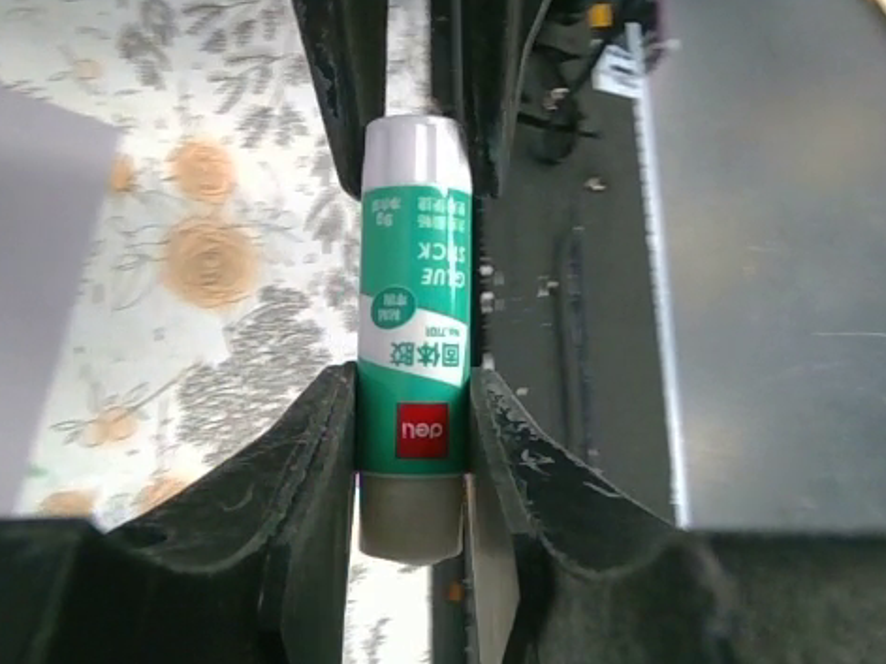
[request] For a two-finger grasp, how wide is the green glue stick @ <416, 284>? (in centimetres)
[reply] 1.9 centimetres
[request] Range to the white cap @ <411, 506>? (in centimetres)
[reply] 13.0 centimetres
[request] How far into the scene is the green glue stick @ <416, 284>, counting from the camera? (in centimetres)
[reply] 13.3 centimetres
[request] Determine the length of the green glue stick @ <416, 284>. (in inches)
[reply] 2.9 inches
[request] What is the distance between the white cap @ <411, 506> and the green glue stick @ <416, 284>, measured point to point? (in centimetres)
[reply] 3.6 centimetres
